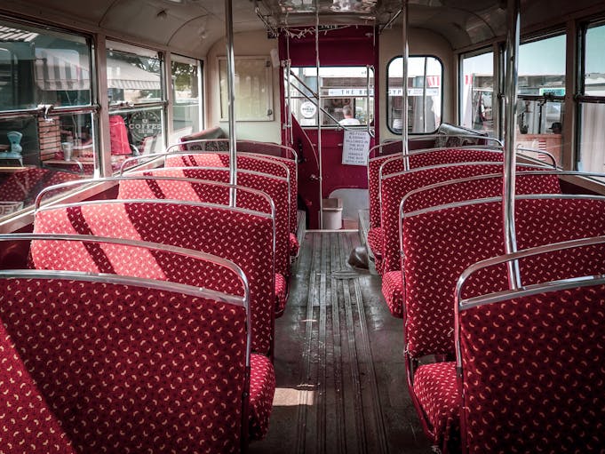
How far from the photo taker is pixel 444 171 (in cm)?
321

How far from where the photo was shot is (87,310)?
54.2 inches

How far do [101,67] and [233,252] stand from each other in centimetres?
270

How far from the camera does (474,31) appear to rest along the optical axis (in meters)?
6.52

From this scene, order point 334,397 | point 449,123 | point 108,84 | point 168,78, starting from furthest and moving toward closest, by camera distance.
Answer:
point 449,123 → point 168,78 → point 108,84 → point 334,397

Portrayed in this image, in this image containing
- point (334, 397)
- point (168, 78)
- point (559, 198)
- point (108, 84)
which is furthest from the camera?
point (168, 78)

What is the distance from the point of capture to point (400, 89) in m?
7.61

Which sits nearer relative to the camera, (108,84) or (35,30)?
(35,30)

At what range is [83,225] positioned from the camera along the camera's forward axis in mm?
2288

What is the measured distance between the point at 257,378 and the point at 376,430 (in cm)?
80

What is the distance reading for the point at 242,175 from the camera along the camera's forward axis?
345 cm

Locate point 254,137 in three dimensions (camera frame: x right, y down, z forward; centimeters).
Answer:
(-57, -108, 796)

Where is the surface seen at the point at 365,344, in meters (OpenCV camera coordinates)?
(0.32, 0.59, 3.34)

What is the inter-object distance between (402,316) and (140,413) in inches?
65.3

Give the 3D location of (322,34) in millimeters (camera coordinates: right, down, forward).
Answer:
(217, -2041, 7021)

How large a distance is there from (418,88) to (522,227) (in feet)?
18.5

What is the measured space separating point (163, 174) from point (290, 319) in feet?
3.53

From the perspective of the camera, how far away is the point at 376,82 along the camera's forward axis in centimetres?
712

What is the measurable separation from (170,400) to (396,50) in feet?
22.3

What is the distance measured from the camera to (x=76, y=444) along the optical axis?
4.62 ft

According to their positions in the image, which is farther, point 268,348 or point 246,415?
point 268,348

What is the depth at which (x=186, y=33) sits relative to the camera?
6525mm
